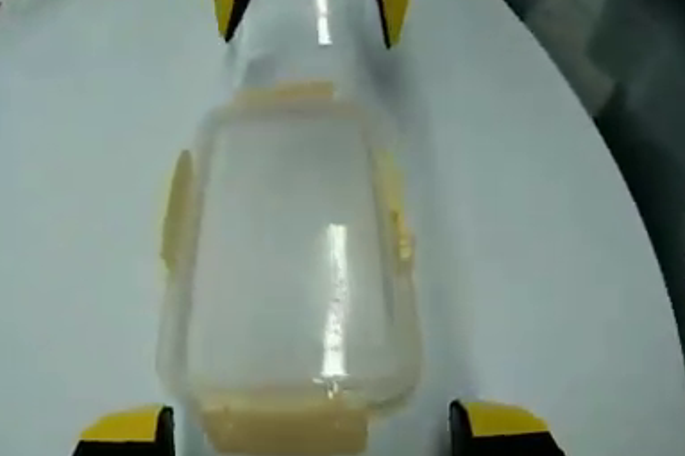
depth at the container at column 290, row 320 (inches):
6.4
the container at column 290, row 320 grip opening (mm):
114
